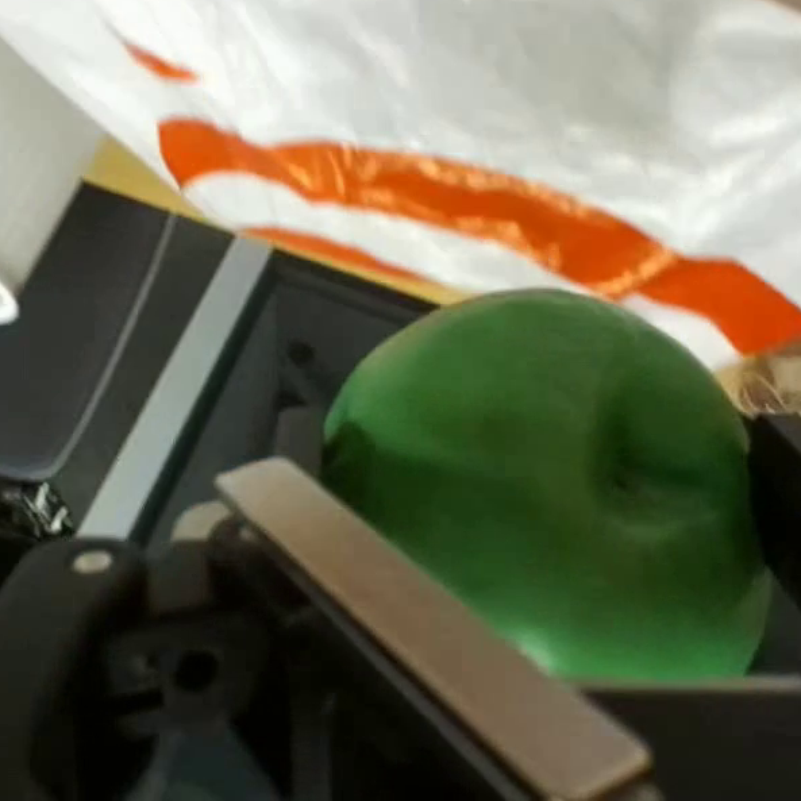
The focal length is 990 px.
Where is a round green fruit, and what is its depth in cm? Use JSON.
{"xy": [536, 431], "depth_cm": 13.9}
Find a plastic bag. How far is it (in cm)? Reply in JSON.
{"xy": [470, 103], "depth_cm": 23.7}
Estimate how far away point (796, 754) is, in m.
0.084
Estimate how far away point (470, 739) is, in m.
0.077
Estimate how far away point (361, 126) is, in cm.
25.3
